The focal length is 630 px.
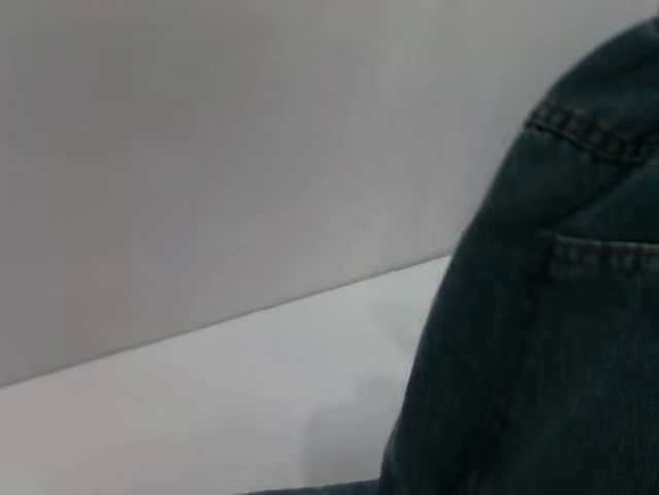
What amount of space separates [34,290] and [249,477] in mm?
133

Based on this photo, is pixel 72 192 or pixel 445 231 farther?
pixel 445 231

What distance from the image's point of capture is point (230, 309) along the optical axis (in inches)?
15.89

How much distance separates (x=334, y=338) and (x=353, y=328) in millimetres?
26

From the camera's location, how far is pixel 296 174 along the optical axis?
0.401 metres

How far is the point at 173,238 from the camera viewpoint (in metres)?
0.346

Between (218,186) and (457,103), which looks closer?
(218,186)

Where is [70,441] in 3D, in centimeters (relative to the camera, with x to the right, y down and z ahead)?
(-11.5, 8.7, 28.9)

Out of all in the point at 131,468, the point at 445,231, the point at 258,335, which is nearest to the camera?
the point at 131,468

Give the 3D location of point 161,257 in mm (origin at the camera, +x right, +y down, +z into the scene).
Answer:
(-88, 4, 344)

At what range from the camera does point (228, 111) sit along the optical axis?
33.9 centimetres

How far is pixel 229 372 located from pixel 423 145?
233 millimetres

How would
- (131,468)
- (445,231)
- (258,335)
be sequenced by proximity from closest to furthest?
(131,468)
(258,335)
(445,231)

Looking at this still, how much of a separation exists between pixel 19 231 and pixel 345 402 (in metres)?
0.191

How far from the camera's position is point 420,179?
0.499 metres

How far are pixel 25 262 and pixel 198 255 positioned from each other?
0.098 meters

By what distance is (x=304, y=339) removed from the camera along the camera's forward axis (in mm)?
415

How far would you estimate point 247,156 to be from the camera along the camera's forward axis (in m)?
0.363

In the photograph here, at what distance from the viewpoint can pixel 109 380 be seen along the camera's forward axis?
33.4 cm

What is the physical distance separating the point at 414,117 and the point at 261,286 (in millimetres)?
168

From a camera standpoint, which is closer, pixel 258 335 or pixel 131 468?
pixel 131 468

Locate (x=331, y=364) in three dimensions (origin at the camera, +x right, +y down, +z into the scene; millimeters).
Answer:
(5, 72, 395)

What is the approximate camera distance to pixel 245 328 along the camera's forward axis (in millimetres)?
411
